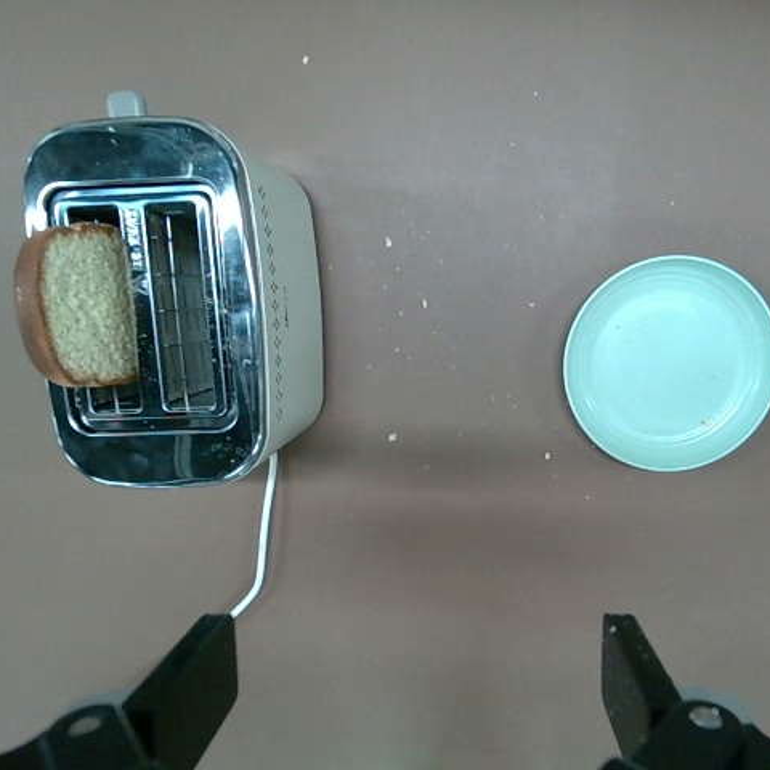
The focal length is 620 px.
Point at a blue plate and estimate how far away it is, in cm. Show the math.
Location: (671, 361)
Endpoints: (594, 441), (749, 286)
Size in pixels = sqrt((749 - 594)^2 + (441 - 286)^2) = 219 px
Actual size ≈ 19.7 cm
Depth = focal length * actual size / size in pixels = 620 * 19.7 / 219 = 55.8 cm
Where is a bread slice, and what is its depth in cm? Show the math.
Location: (72, 273)
Endpoints: (66, 228), (84, 386)
Size in pixels = sqrt((84 - 66)^2 + (386 - 228)^2) = 159 px
Actual size ≈ 9.8 cm
Depth = focal length * actual size / size in pixels = 620 * 9.8 / 159 = 38.2 cm
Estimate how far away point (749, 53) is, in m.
0.543
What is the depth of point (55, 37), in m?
0.558
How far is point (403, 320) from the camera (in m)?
0.586
